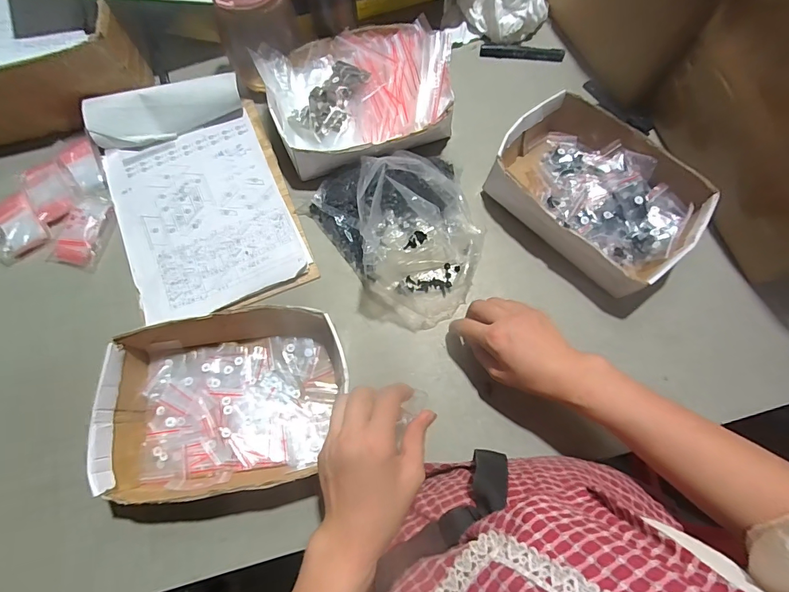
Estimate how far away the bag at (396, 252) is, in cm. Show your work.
Edge pixels: (363, 157), (451, 316)
Physical size ≈ 21.5 cm
Apparent size = sqrt((451 - 363)^2 + (316 - 157)^2) = 182 px
Focal length ≈ 400 px
Distance from the camera = focal length * physical size / apparent size = 400 * 21.5 / 182 = 47.3 cm
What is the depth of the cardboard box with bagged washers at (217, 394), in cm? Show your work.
Edge pixels: (88, 429), (347, 386)
Physical size ≈ 29.0 cm
Apparent size = sqrt((347 - 88)^2 + (429 - 386)^2) = 263 px
Distance from the camera = focal length * physical size / apparent size = 400 * 29.0 / 263 = 44.1 cm
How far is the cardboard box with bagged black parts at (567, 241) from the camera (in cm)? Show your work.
Edge pixels: (515, 122), (684, 257)
Physical size ≈ 28.8 cm
Apparent size = sqrt((684 - 515)^2 + (257 - 122)^2) = 216 px
Distance from the camera = focal length * physical size / apparent size = 400 * 28.8 / 216 = 53.3 cm
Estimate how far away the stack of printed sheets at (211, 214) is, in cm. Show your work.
Edge pixels: (167, 83), (235, 304)
Physical size ≈ 31.2 cm
Apparent size = sqrt((235 - 167)^2 + (304 - 83)^2) = 231 px
Distance from the camera = focal length * physical size / apparent size = 400 * 31.2 / 231 = 54.0 cm
